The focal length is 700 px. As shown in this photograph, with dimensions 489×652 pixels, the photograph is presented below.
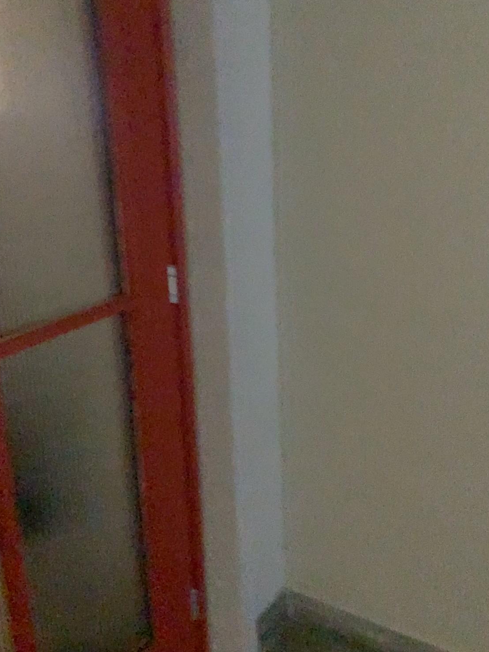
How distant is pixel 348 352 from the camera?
185cm

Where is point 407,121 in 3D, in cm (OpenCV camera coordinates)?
(38, -47, 159)

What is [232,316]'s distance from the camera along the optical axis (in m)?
1.77

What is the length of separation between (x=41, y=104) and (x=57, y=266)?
400 mm

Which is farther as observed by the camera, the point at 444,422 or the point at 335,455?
the point at 335,455

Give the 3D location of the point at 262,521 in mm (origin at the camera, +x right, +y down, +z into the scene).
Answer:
(50, 549, 2010)

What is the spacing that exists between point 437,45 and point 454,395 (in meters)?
0.81

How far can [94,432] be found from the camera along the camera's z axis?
1881mm

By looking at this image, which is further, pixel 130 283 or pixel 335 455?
pixel 335 455

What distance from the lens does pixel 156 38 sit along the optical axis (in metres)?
1.48

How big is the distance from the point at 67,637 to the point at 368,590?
0.88m

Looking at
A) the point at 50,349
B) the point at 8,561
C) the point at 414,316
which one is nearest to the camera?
the point at 8,561

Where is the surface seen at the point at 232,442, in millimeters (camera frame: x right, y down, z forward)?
(-31, 300, 1831)

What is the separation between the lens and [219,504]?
1.85 metres

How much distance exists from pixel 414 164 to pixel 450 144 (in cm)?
9

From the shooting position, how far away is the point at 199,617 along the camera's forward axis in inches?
76.0

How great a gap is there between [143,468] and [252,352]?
0.43 meters

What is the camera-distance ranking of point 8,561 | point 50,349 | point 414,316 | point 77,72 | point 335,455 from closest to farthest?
point 8,561 → point 77,72 → point 414,316 → point 50,349 → point 335,455

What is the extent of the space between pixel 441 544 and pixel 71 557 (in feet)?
3.35

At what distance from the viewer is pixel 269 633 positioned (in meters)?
2.08

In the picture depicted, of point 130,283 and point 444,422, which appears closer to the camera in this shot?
point 130,283

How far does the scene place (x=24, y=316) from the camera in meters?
1.76

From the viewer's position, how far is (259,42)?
1681 millimetres
